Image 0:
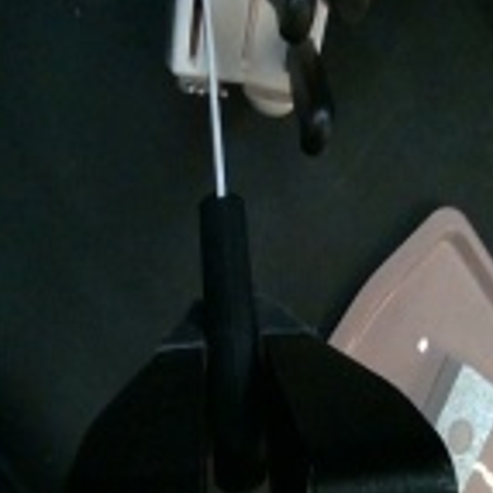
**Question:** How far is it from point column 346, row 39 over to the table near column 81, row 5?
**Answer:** 17.2 cm.

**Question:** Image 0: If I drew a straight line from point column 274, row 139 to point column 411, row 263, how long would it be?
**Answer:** 11.1 cm.

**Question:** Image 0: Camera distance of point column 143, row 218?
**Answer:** 34.7 cm.

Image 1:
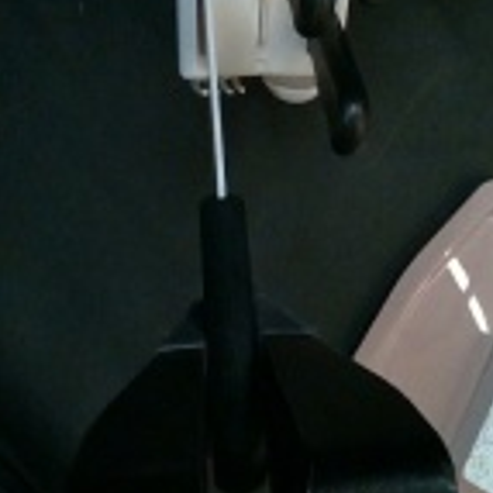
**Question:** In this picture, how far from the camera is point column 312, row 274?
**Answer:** 33.8 cm.

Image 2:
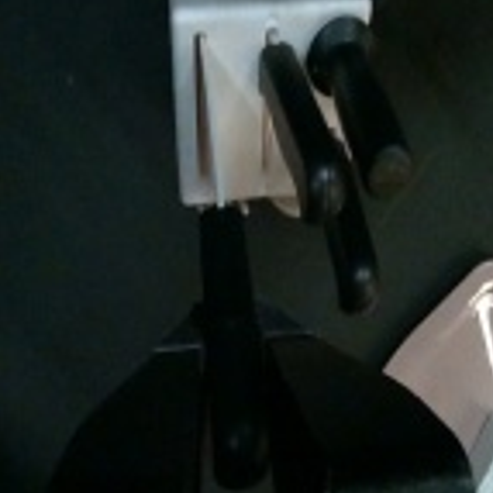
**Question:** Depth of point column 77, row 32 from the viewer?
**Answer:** 29.7 cm.

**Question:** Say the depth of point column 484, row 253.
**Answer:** 33.9 cm.

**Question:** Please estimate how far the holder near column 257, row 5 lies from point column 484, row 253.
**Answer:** 21.6 cm.

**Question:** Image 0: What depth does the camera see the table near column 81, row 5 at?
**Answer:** 33.3 cm.

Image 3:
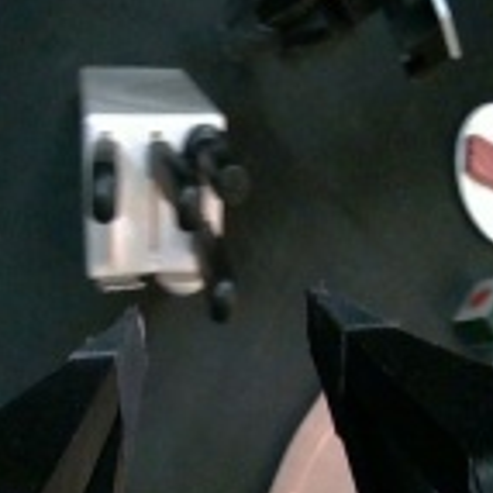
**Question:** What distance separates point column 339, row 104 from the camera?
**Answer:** 42.5 cm.

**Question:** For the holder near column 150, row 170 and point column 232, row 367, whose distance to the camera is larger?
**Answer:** Point column 232, row 367.

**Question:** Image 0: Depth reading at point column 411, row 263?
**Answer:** 36.6 cm.

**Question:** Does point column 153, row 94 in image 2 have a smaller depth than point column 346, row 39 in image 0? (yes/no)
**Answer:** Yes.

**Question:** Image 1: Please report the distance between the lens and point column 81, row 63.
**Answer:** 31.3 cm.

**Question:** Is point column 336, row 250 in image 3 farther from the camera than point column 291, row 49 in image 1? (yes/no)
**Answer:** Yes.

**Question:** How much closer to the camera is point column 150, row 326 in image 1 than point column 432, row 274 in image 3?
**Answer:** 9.3 cm.

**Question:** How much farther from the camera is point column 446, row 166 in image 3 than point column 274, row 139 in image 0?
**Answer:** 8.5 cm.

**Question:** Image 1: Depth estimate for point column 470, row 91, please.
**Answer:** 33.5 cm.

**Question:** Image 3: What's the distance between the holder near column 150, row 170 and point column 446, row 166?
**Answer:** 27.3 cm.

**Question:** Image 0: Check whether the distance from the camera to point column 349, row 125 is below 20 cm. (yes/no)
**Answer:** No.

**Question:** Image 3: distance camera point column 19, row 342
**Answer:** 34.6 cm.

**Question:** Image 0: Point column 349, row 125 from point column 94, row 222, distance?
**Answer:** 17.4 cm.

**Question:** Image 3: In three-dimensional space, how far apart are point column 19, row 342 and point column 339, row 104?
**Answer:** 26.9 cm.

